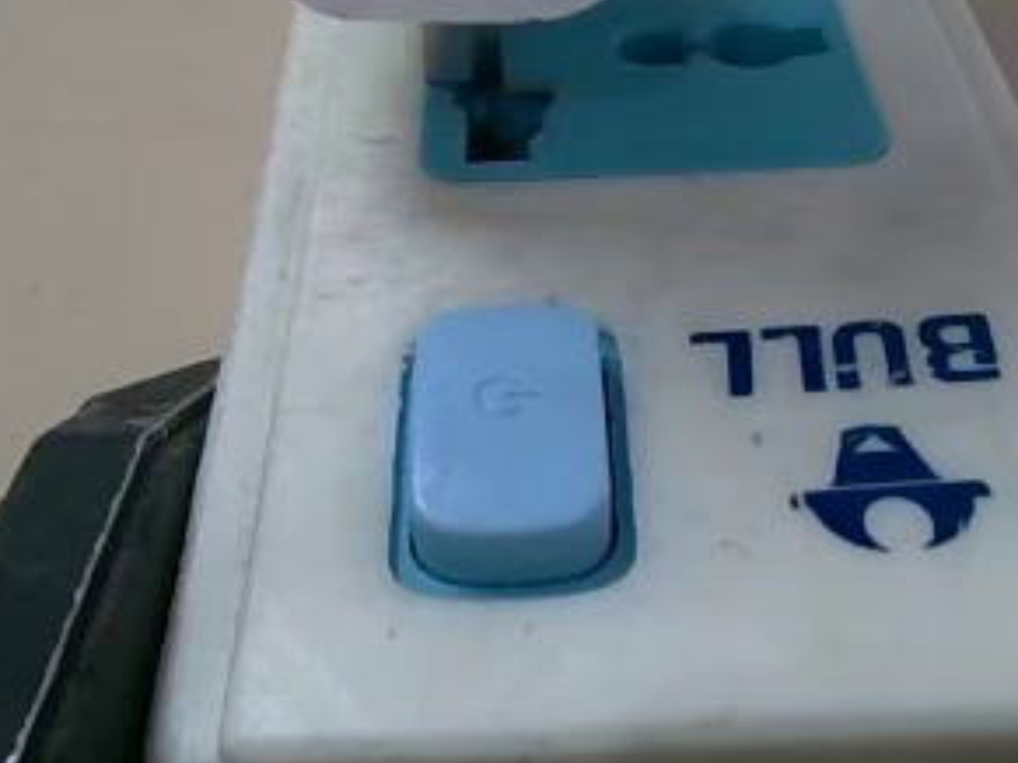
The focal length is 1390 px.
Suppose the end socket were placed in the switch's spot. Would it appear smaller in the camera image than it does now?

no

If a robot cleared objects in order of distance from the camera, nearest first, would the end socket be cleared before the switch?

no

